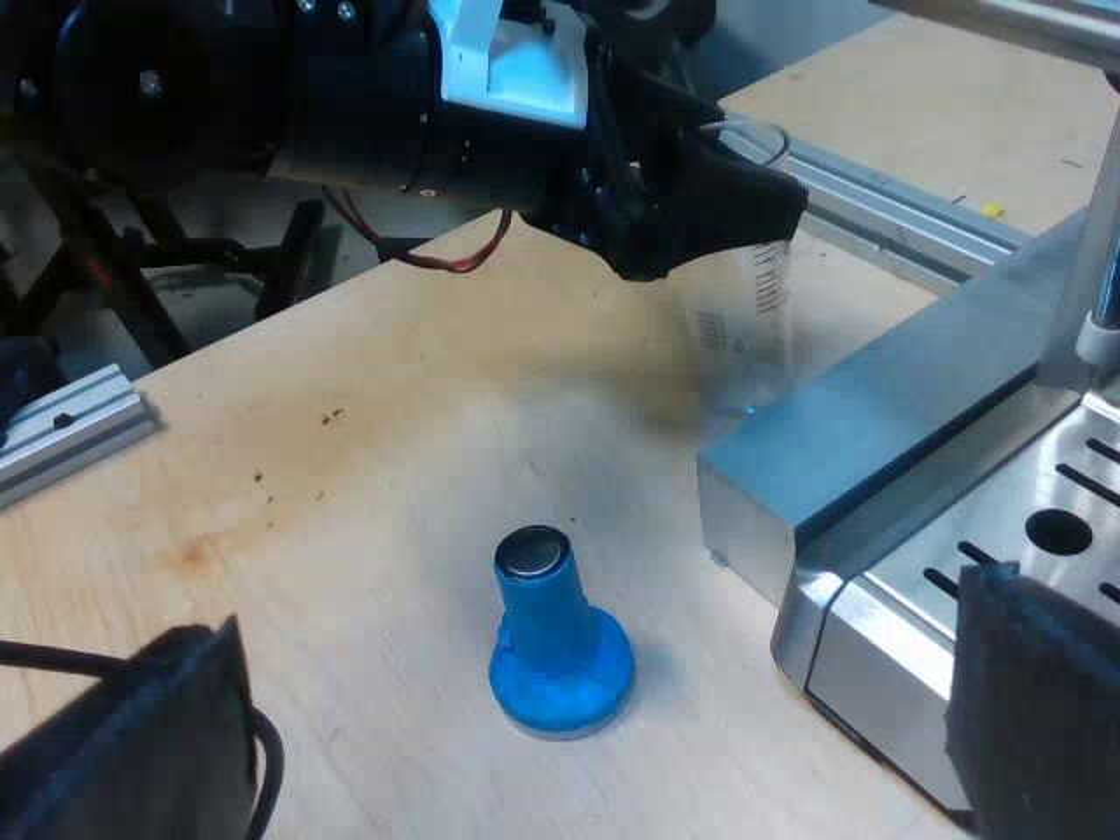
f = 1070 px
Seen from the camera, the blue tamper at <562, 664> lies at a depth of 35.8 centimeters.
Measured across, the blue tamper at <562, 664> comes to 4.4 centimeters.
